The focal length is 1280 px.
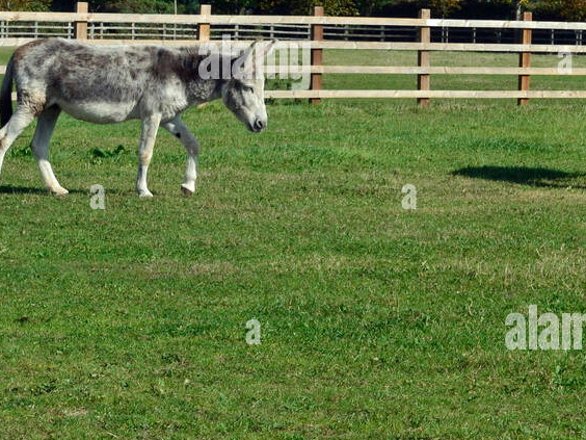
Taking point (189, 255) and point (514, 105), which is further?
point (514, 105)

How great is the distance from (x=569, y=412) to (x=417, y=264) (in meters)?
3.64

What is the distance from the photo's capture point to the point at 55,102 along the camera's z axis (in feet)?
45.6

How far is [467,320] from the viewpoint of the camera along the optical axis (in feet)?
27.2

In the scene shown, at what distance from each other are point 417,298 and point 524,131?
12460 millimetres

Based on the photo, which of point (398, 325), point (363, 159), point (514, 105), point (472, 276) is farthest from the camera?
point (514, 105)

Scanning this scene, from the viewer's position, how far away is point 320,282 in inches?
371

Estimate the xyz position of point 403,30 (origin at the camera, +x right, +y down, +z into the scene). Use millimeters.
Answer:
(6028, -10275, 69090)

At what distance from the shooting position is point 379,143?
1841 centimetres

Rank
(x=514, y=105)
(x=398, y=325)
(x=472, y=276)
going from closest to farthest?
(x=398, y=325), (x=472, y=276), (x=514, y=105)

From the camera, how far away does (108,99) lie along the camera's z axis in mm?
13729

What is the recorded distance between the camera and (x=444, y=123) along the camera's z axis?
2184 centimetres

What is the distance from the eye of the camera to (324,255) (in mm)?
10481

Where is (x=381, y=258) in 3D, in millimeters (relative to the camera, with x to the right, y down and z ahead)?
(714, 306, 10379)

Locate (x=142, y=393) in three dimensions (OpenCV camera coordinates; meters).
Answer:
(-0.78, 0.89, 6.67)

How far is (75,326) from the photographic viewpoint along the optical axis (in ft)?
26.5

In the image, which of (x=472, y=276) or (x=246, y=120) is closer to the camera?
(x=472, y=276)

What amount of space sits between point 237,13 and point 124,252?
61.9 metres

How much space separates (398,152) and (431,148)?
2.50ft

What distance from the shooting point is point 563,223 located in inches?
483

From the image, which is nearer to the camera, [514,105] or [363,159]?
[363,159]

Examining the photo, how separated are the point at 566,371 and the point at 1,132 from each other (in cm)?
820

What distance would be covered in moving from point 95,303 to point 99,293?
0.90 feet
